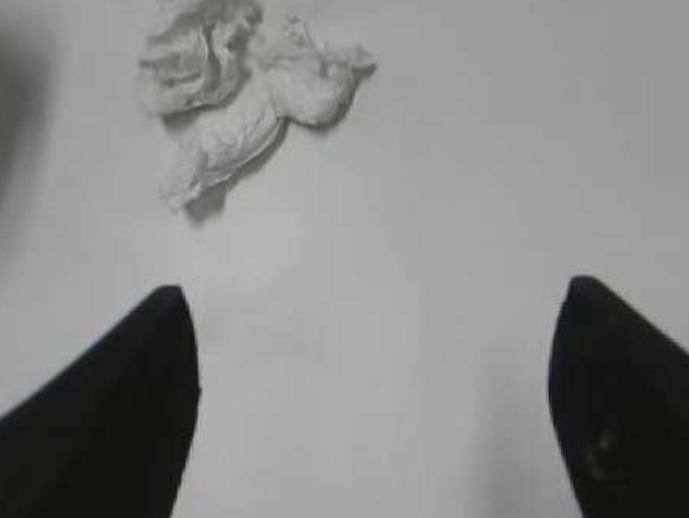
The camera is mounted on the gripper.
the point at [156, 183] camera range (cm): 35
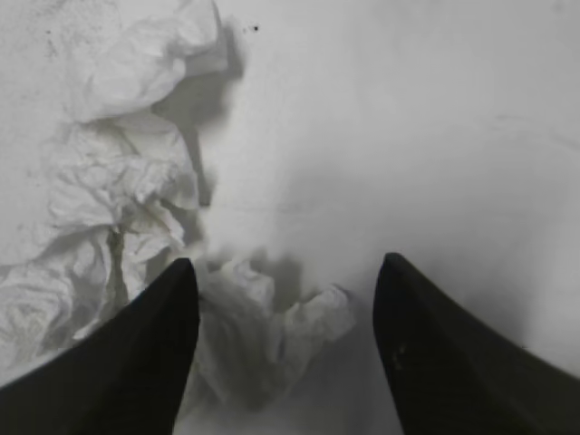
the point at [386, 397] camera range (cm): 15
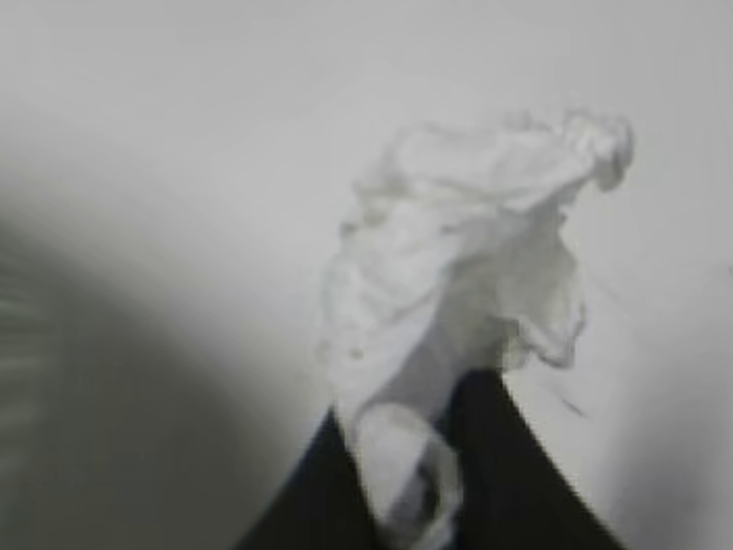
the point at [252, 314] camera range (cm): 28
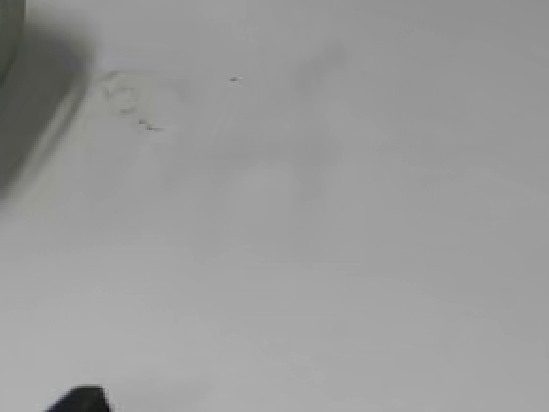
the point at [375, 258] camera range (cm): 41
